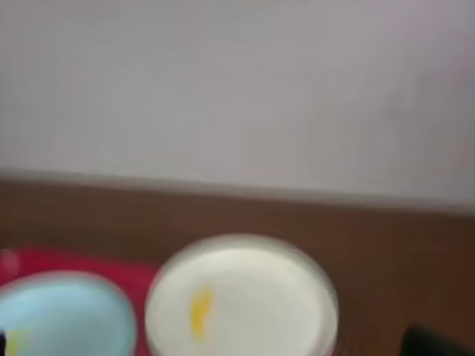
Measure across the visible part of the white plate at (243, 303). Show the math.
Physical span ≈ 18.5 cm
Edge pixels: (154, 283), (331, 347)
Apparent span = √((331 − 154)² + (347 − 283)²) = 188 px
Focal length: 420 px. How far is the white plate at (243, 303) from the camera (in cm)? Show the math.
Distance from the camera = focal length × physical span ÷ apparent span = 420 × 18.5 ÷ 188 = 41.3 cm
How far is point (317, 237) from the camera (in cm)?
56.4
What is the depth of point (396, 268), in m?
0.501
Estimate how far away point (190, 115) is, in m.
0.659
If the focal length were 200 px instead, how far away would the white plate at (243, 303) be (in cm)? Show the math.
Distance from the camera = focal length × physical span ÷ apparent span = 200 × 18.5 ÷ 188 = 19.7 cm
